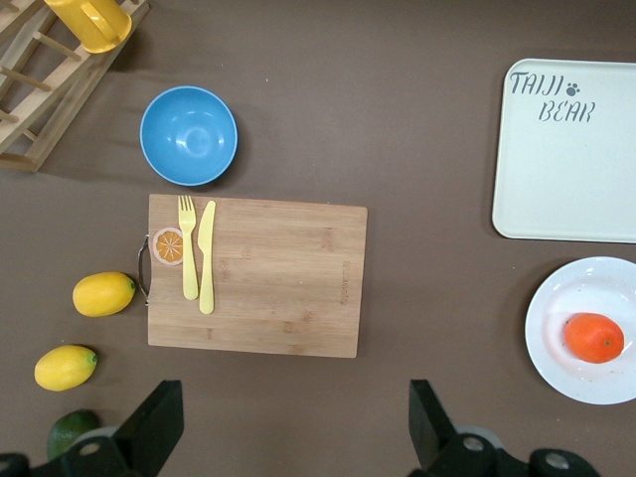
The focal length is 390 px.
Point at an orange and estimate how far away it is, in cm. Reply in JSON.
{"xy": [594, 340], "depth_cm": 56.9}
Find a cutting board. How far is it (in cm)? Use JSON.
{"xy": [288, 258], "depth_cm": 58.8}
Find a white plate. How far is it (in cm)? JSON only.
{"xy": [597, 283], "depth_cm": 59.8}
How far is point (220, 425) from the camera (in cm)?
63.2
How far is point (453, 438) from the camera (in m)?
0.110
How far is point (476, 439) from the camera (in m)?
0.104
